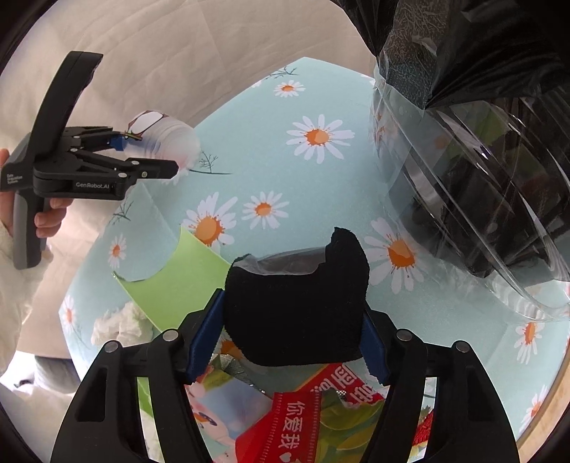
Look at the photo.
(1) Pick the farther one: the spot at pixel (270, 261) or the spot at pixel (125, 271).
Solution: The spot at pixel (125, 271)
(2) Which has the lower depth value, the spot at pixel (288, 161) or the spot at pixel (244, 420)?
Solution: The spot at pixel (244, 420)
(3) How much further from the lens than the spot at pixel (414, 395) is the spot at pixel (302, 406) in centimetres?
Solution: About 5.2 cm
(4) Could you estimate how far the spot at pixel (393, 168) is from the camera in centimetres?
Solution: About 10.5 cm
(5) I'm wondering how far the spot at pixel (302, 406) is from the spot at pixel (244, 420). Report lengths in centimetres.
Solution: About 3.6 cm
